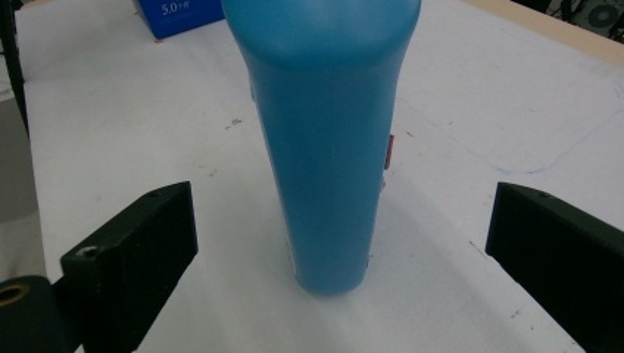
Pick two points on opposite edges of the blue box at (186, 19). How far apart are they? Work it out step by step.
Actual size ≈ 8.7 cm
Edges: (144, 19), (220, 19)
Apparent size = 220 - 144 = 76 px
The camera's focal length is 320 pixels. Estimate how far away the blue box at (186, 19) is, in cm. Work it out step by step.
Distance from the camera = focal length * actual size / apparent size = 320 * 8.7 / 76 = 36.6 cm
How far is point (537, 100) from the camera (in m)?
0.283
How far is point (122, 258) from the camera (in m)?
0.064
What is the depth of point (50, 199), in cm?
24.1
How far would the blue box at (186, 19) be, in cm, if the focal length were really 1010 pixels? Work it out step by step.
Distance from the camera = focal length * actual size / apparent size = 1010 * 8.7 / 76 = 115.6 cm
